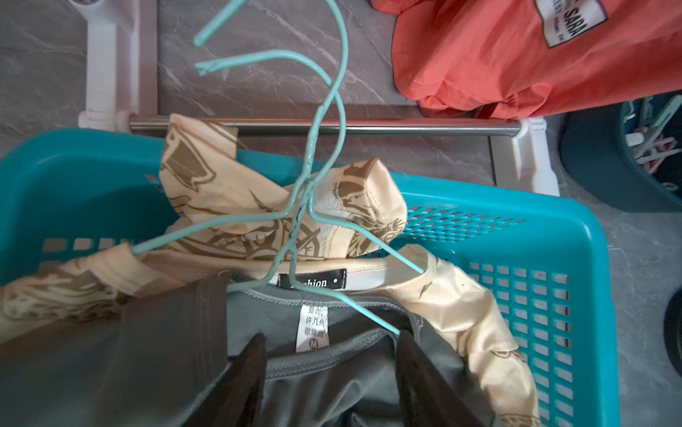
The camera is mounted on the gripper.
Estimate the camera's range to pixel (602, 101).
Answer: 0.197 m
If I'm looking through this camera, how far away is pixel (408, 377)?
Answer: 0.081 m
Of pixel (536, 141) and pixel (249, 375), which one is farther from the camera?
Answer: pixel (536, 141)
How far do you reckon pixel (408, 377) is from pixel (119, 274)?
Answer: 0.119 m
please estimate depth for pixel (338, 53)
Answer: 0.259 m
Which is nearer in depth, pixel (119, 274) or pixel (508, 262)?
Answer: pixel (119, 274)
